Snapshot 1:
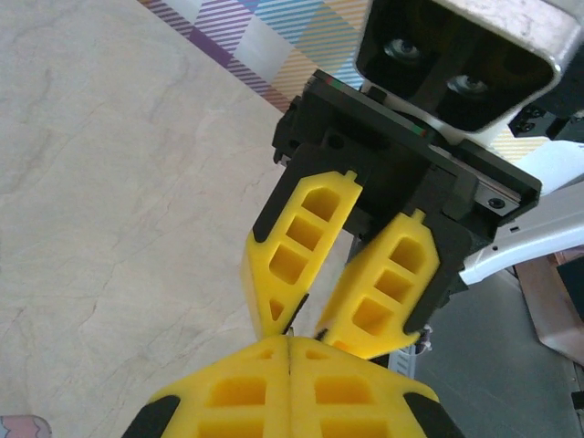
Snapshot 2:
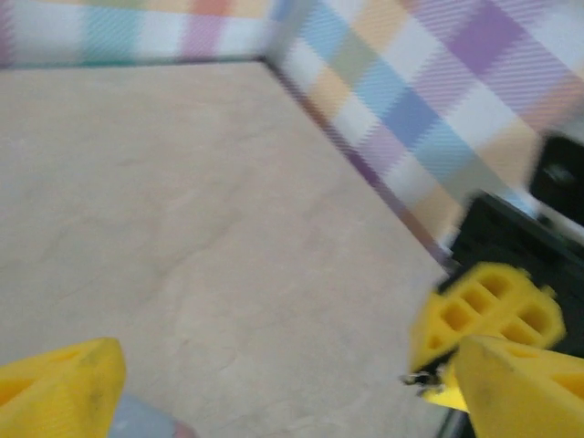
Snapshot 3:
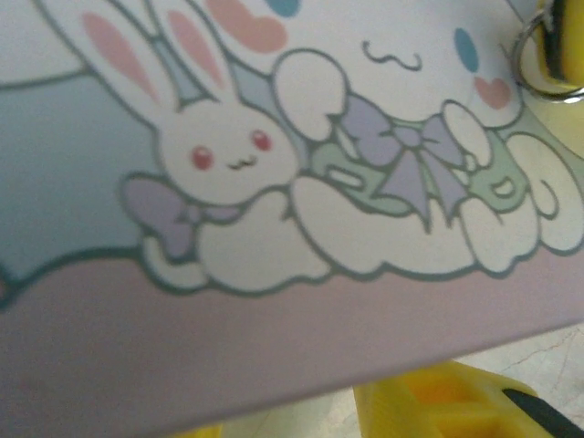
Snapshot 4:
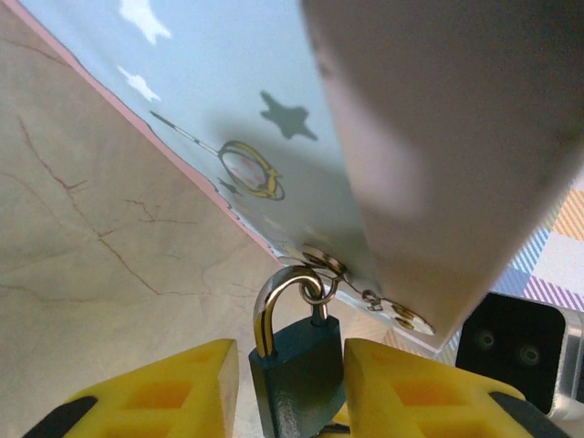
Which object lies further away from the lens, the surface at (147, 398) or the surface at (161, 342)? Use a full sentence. Of the surface at (147, 398) and the surface at (161, 342), the one with the larger depth is the surface at (161, 342).
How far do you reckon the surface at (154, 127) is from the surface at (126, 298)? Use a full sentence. As the crow flies, the surface at (154, 127) to the surface at (126, 298) is 4.7 cm.
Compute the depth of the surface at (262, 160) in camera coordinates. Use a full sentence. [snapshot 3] The estimated depth of the surface at (262, 160) from the camera is 3.5 cm.
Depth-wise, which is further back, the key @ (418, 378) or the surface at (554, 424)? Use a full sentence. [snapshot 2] When the key @ (418, 378) and the surface at (554, 424) are compared by camera distance, the farther is the key @ (418, 378).
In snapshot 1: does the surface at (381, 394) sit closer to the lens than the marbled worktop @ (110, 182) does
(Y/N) Y
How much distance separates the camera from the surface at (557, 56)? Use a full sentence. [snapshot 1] From where the picture was taken, the surface at (557, 56) is about 7.4 cm away.
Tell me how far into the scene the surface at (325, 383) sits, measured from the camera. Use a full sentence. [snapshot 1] The distance from the camera to the surface at (325, 383) is 7.0 cm.
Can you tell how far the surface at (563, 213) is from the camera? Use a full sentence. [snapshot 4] Along the camera's viewing axis, the surface at (563, 213) is 63.0 cm out.
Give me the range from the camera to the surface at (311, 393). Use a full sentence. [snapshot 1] From where the picture was taken, the surface at (311, 393) is about 6.4 cm away.
